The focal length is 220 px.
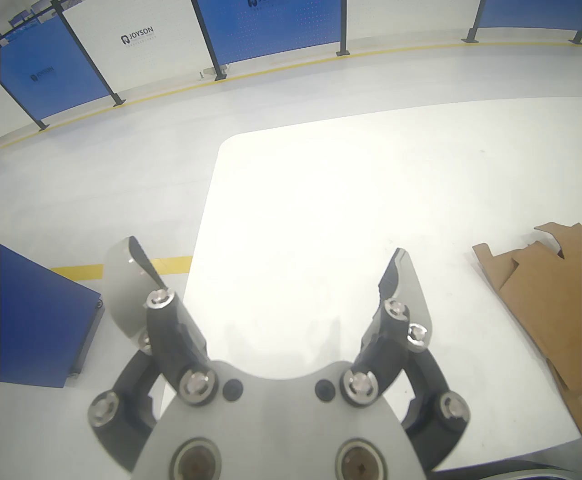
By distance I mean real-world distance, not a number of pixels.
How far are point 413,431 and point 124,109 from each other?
12.345 feet

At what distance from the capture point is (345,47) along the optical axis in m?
2.340

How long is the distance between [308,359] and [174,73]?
11.917 feet

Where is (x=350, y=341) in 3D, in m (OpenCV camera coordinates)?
(0.078, 0.115, 0.245)

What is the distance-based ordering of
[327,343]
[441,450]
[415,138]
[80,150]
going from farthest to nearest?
[80,150], [415,138], [327,343], [441,450]

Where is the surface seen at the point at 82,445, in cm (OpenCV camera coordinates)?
(-90.7, 93.2, 86.3)

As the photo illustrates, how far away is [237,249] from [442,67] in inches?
111.29

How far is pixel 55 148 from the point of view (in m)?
2.447

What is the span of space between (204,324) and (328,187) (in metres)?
0.293

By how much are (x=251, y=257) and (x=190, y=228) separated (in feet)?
3.851

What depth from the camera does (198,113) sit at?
220.3cm

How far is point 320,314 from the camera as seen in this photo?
26.8cm

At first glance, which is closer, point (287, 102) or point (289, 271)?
point (289, 271)

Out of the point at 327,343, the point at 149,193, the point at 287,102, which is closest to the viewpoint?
the point at 327,343

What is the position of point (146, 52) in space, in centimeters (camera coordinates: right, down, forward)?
(-164.0, -226.8, 244.5)

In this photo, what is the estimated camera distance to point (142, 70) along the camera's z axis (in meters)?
2.621

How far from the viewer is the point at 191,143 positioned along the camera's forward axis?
6.229 feet

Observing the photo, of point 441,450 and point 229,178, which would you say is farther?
point 229,178

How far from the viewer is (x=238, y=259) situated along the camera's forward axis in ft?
1.085

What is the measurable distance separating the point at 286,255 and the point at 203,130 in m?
2.102

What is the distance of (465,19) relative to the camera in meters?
2.016

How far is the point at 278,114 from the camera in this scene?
74.76 inches

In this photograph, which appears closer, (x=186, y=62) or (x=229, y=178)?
(x=229, y=178)
